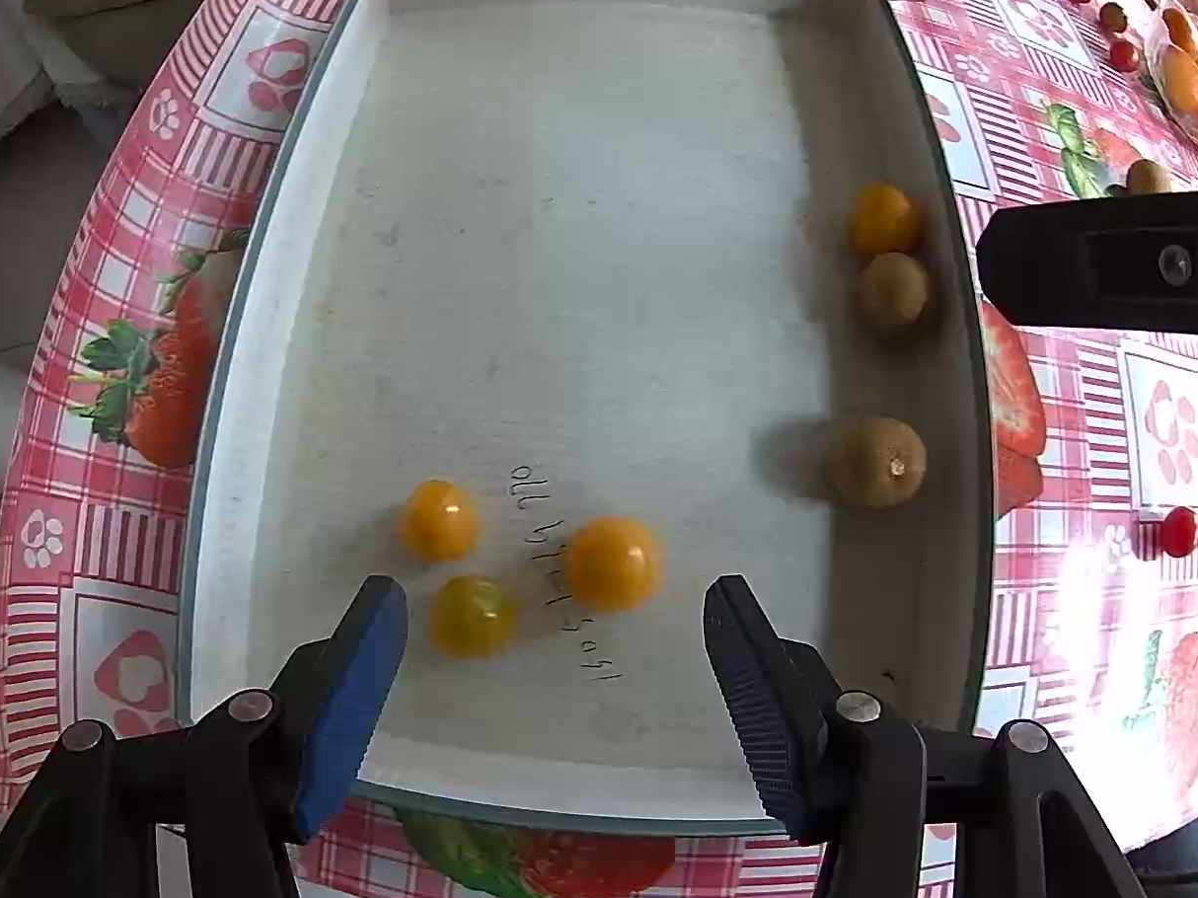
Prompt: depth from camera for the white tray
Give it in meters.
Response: 0.183 m

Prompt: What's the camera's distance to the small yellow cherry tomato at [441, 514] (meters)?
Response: 0.151 m

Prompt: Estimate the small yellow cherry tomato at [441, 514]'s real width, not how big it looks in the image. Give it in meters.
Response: 0.020 m

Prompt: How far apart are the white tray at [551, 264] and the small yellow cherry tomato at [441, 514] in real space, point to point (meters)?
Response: 0.083 m

